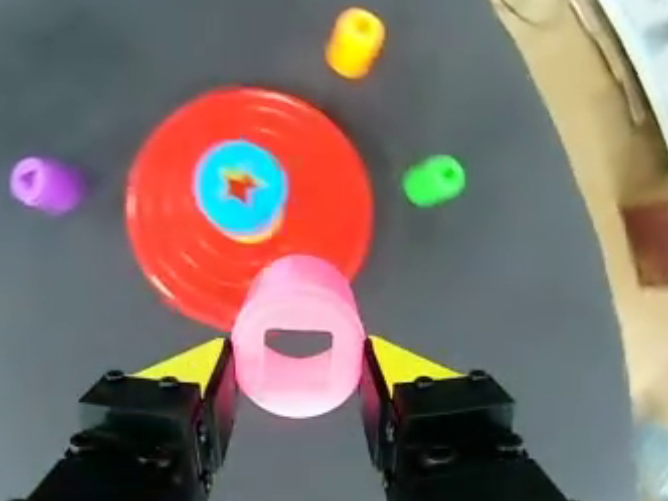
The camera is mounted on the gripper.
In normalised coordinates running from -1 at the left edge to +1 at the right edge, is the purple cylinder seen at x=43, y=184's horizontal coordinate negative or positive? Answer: negative
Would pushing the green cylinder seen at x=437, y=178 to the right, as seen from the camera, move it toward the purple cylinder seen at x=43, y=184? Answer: no
